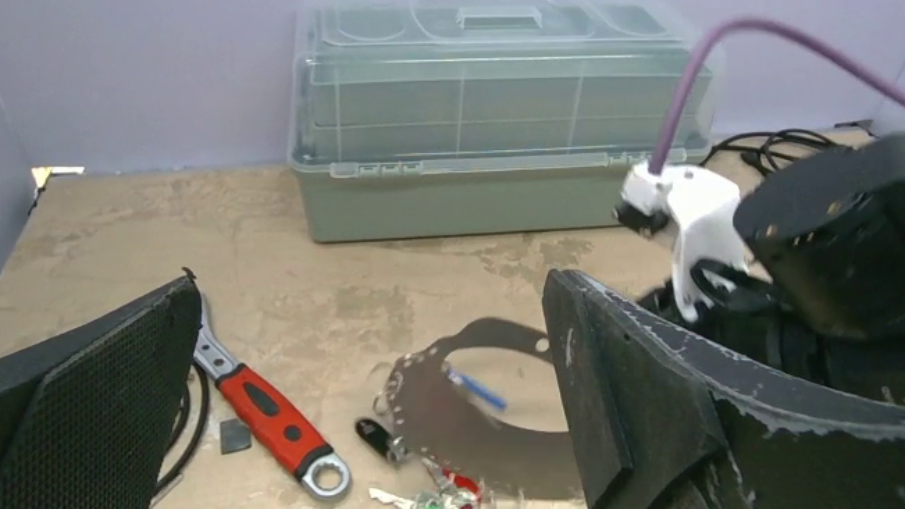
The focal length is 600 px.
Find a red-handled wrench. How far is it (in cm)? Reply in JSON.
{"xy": [288, 435], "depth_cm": 44.7}
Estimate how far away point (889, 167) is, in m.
0.207
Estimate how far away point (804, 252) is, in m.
0.218
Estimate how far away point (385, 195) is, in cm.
58.2
